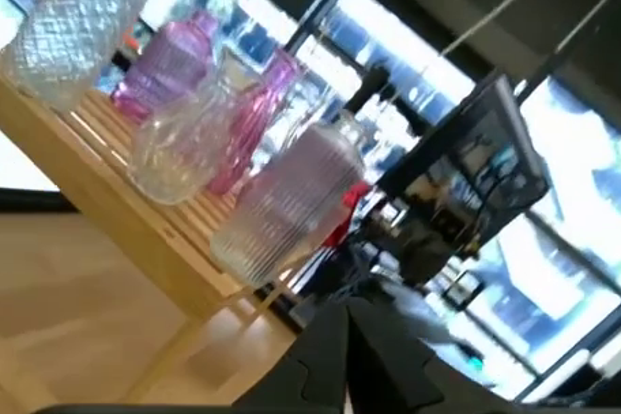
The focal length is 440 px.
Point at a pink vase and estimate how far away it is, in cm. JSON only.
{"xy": [168, 71], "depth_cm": 42.3}
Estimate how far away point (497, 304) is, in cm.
351.7
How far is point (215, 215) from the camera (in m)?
0.381
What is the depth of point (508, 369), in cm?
353.7
